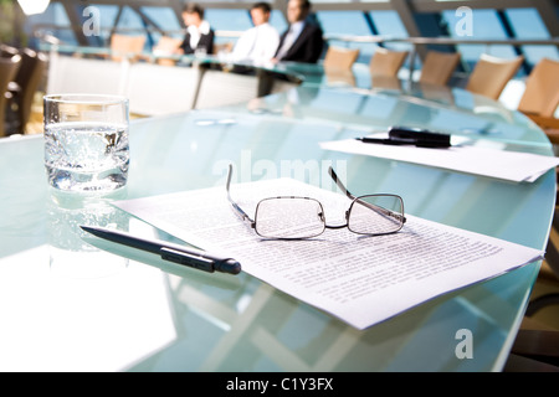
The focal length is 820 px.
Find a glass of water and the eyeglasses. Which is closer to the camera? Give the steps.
Glass of water: at (86, 142), depth: about 79.9 cm
Eyeglasses: at (314, 218), depth: about 71.5 cm
Depths: 71.5 < 79.9
Answer: eyeglasses
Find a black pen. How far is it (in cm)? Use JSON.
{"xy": [169, 251], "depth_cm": 60.2}
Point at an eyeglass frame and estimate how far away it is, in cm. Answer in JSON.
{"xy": [322, 215], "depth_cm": 70.2}
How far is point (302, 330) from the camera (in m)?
0.540
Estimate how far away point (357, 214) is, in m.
0.722
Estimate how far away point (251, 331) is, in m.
0.533
